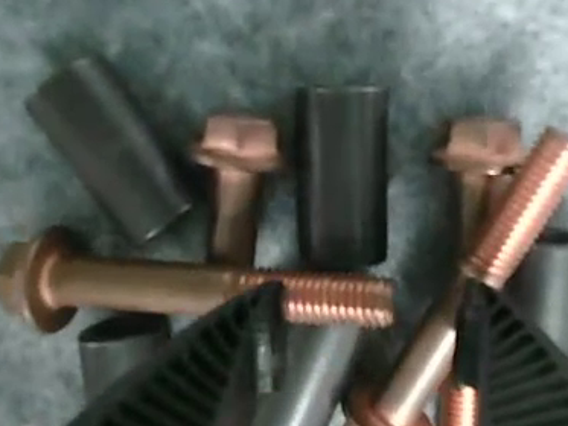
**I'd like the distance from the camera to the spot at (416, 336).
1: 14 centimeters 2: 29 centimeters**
1

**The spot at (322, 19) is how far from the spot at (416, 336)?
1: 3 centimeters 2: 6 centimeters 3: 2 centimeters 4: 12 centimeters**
2

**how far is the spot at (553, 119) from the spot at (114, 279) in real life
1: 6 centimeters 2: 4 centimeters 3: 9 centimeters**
3

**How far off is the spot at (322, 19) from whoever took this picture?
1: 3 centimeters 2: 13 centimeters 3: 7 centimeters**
2

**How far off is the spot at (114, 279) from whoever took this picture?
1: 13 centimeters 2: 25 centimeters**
1

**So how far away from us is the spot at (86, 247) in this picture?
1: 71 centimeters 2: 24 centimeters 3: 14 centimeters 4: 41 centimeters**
3

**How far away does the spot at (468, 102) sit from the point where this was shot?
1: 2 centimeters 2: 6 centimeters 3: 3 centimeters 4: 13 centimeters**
4

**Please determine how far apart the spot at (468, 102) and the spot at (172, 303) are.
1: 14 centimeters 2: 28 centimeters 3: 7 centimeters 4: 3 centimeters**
3

